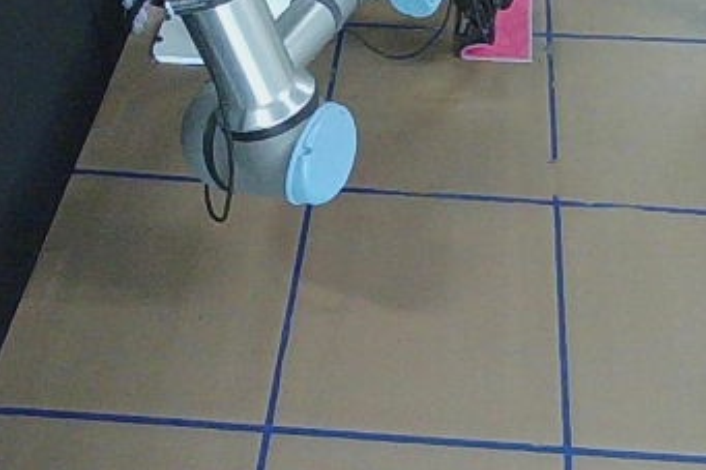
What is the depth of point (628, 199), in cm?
124.6
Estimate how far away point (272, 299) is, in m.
1.135
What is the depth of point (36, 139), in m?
1.325
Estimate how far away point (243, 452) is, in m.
1.005
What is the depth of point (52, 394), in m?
1.052
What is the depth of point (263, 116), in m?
0.802
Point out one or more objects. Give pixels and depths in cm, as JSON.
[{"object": "pink towel white edge", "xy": [514, 42], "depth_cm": 144.6}]
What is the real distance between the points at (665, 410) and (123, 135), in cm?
97.2
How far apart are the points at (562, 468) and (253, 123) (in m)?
0.592
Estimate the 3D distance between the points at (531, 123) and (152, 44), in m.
0.725
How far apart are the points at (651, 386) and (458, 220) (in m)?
0.381
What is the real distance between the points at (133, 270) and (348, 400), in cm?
39.7
